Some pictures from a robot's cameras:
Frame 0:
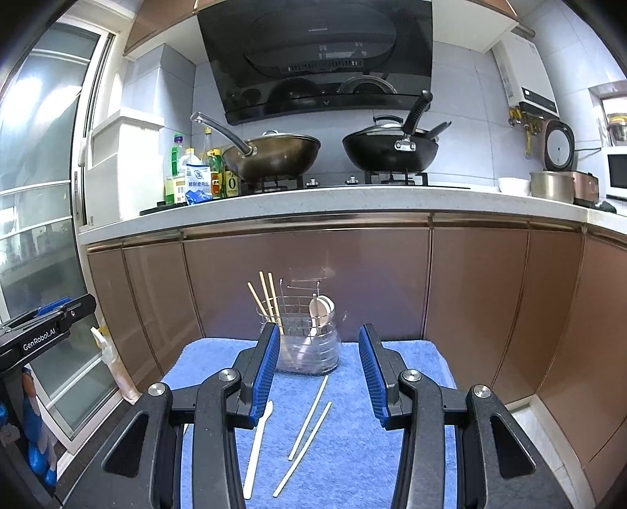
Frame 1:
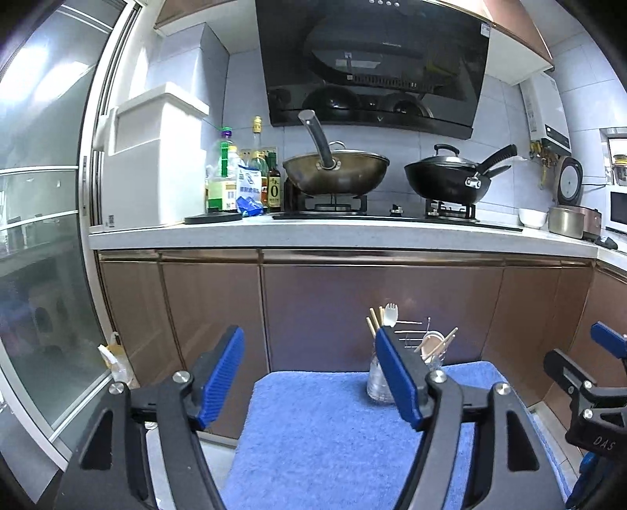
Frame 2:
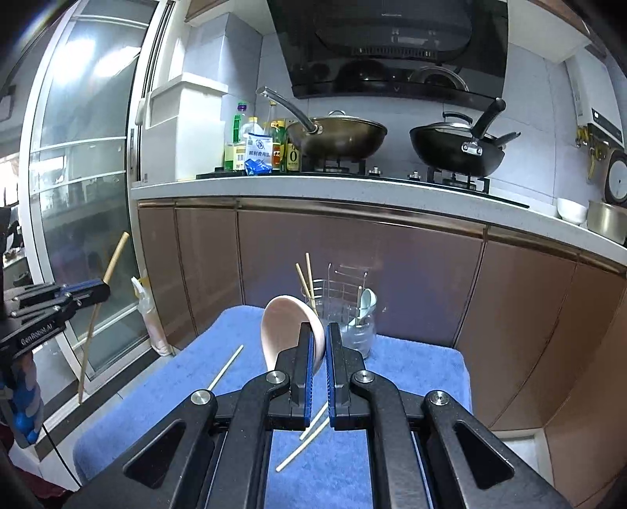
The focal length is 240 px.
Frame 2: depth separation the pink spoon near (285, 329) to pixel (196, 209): 0.48 m.
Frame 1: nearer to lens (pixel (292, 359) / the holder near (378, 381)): The holder near (378, 381).
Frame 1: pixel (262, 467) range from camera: 0.28 m.
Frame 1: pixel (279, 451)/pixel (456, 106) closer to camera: Pixel (279, 451).
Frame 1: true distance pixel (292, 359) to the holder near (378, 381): 0.21 m.
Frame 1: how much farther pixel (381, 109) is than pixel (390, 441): 0.46 m.
